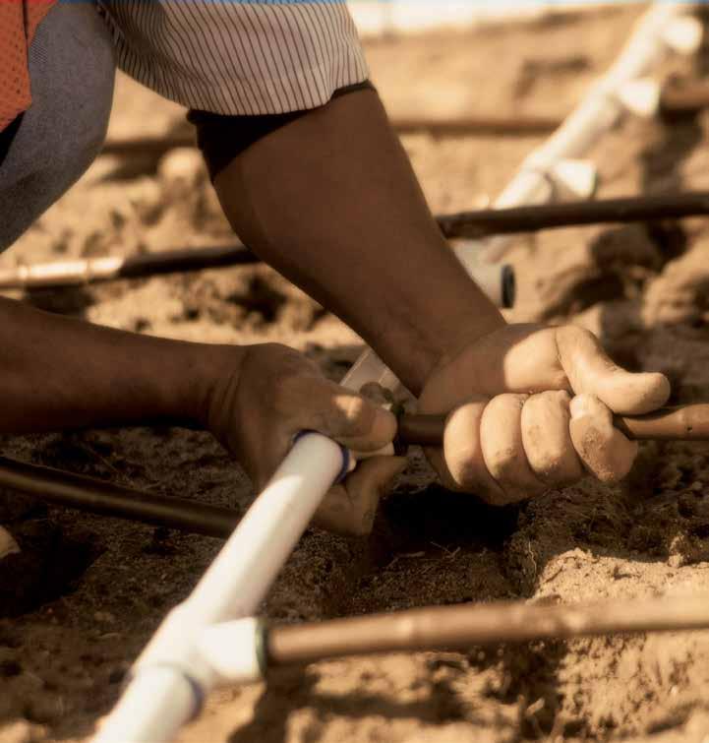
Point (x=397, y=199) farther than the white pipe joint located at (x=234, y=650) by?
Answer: around 11.4 in
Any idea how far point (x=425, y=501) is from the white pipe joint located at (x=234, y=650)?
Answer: around 11.0 in
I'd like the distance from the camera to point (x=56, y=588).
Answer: around 35.7 in
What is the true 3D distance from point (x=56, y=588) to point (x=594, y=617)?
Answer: around 12.7 in
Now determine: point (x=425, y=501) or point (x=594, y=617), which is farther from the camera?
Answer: point (x=425, y=501)
